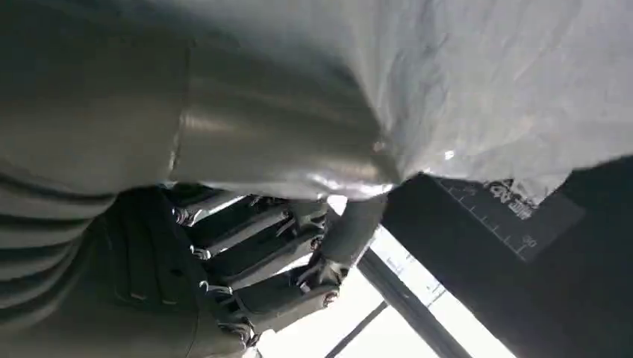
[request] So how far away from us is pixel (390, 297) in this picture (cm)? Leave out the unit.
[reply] 254.6
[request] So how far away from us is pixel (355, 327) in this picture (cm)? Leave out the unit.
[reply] 263.1
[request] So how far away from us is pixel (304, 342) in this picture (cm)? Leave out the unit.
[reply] 272.5
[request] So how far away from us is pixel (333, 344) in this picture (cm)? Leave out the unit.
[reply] 265.0
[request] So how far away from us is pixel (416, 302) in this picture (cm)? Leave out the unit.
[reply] 249.2
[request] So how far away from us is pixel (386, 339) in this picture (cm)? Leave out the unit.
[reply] 253.2
